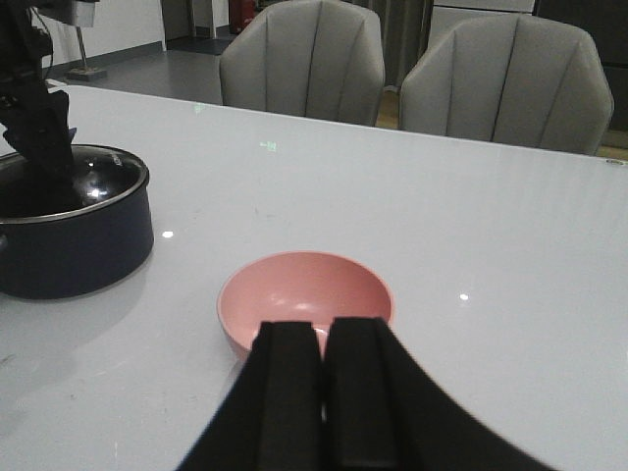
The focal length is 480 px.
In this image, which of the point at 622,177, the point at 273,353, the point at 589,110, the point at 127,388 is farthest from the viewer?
the point at 589,110

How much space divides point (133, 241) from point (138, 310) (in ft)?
0.222

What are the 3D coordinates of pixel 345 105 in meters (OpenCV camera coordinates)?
(0.095, -0.327, 1.335)

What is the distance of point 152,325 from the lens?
41.9cm

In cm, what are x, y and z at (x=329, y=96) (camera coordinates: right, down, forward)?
(5.1, -36.2, 137.6)

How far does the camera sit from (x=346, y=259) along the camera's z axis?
0.414m

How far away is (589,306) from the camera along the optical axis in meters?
0.464

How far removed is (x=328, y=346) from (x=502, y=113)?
1262 mm

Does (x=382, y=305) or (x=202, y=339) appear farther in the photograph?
(x=202, y=339)

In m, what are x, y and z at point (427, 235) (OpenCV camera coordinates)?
(0.137, 0.014, 0.569)

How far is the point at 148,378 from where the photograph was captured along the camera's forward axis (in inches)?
14.54

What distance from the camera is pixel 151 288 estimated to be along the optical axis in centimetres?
46.3

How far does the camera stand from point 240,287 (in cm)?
39.9

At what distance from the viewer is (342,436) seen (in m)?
0.074

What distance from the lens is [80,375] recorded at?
1.210 ft

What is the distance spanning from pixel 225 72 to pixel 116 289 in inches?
40.36

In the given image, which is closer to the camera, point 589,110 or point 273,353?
point 273,353

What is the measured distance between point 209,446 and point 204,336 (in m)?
0.353

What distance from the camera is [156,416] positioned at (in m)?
0.339

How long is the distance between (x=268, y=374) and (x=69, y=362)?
0.352 metres

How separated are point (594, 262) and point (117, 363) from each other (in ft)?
1.603

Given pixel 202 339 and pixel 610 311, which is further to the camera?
pixel 610 311

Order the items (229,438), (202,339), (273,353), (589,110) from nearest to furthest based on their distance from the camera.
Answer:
(229,438), (273,353), (202,339), (589,110)
